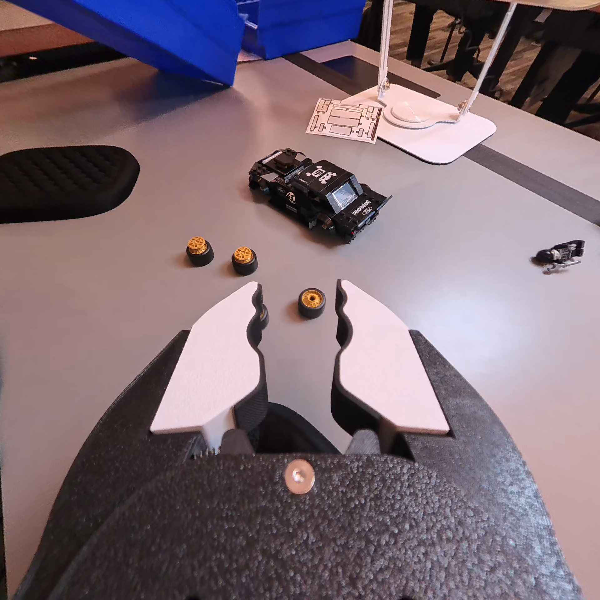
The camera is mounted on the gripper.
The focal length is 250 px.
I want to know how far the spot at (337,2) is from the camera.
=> about 21.1 in
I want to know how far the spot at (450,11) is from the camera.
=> about 50.5 in
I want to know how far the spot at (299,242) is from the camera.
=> about 10.6 in
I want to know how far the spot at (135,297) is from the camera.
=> about 9.2 in
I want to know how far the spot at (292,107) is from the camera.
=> about 17.0 in
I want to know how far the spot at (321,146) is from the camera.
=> about 14.5 in
